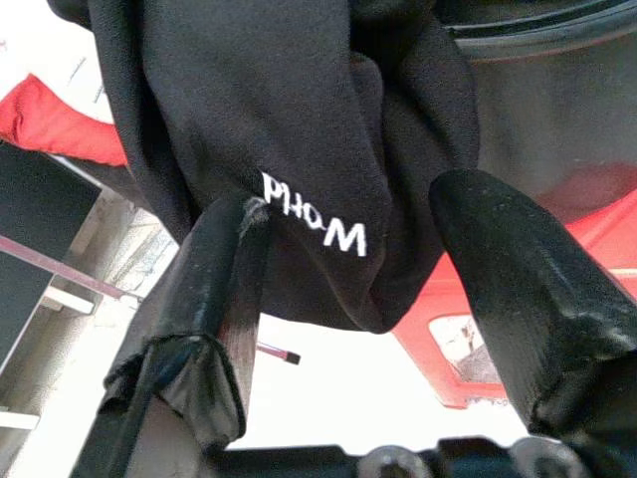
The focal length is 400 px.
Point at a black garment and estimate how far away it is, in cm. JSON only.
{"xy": [339, 99], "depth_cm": 8.3}
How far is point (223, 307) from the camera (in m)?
0.061
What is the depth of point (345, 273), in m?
0.110
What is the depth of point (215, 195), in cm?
12.0
